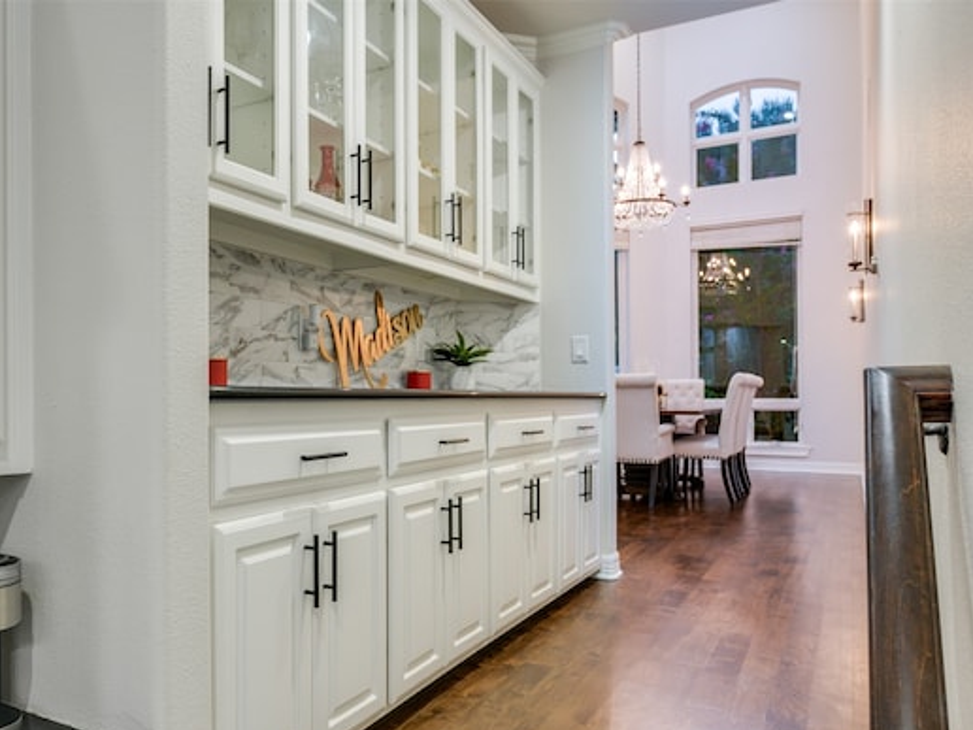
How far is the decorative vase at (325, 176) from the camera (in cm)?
240.8
